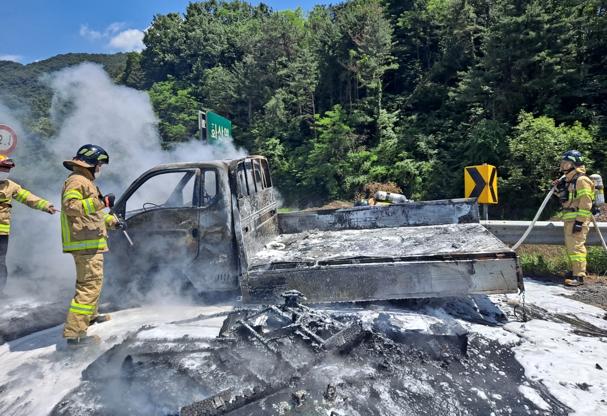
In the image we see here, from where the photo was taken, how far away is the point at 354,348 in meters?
3.50

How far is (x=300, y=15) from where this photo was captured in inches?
1684

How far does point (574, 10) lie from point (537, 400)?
49.3 feet

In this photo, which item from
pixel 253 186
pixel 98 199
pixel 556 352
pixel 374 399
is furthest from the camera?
pixel 253 186

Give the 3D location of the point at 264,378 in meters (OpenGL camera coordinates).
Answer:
(-0.31, -1.33, -3.14)

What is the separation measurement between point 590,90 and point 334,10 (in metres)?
23.2

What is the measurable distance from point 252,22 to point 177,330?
1748 inches

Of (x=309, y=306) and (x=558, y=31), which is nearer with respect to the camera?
(x=309, y=306)

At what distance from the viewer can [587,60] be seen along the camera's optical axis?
1334 cm

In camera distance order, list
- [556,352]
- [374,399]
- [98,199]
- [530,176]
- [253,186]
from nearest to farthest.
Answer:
[374,399] → [556,352] → [98,199] → [253,186] → [530,176]

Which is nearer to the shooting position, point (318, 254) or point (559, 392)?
point (559, 392)

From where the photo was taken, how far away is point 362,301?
4219 mm

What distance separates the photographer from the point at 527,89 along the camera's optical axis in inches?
545

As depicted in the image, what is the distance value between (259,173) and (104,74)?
7.17m

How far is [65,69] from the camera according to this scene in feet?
32.9

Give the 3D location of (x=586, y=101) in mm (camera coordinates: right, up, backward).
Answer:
(9094, 3438, -12930)

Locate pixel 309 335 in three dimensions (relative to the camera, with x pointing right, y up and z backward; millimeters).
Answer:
(50, -1125, -3561)

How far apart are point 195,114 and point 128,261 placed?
27473 millimetres

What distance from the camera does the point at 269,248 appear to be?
545 centimetres

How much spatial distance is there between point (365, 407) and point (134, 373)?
192cm

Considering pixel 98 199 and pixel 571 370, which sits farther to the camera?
pixel 98 199

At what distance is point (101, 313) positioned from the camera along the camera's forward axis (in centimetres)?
502

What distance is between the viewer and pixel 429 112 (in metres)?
19.6
